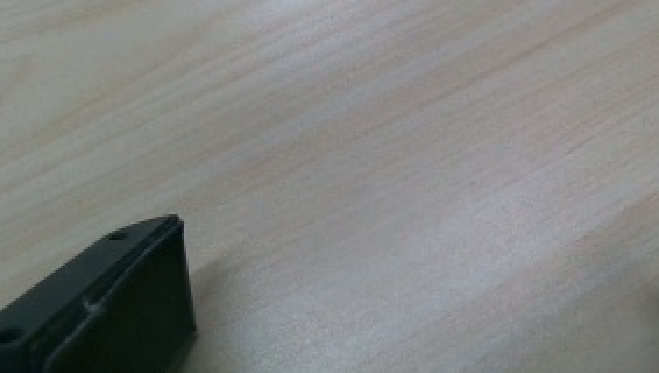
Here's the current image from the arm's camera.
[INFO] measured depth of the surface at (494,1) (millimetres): 142
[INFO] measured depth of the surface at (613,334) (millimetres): 101
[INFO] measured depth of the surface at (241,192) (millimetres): 125
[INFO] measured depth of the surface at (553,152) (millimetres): 120
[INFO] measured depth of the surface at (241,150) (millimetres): 130
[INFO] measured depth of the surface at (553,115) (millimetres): 124
